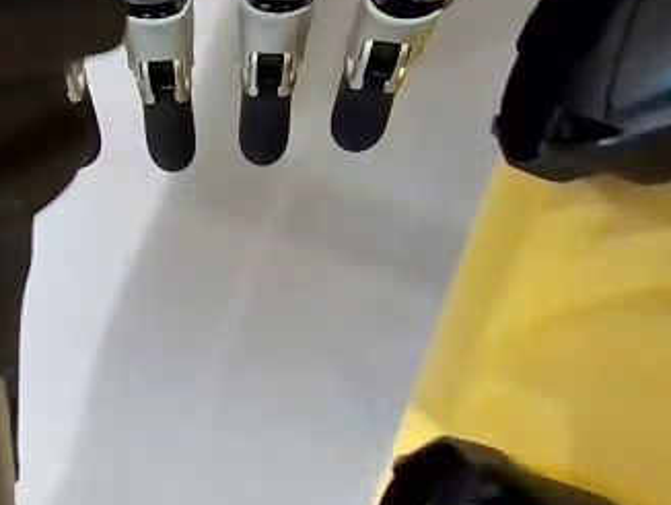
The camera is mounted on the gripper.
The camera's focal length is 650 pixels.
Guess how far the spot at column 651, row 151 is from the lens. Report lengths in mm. 263
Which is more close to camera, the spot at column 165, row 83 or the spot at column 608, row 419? spot at column 165, row 83
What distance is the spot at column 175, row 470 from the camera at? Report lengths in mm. 680
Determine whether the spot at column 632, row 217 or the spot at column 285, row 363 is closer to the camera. spot at column 632, row 217
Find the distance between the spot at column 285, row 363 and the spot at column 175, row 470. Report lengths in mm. 166
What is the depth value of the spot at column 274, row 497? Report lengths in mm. 692
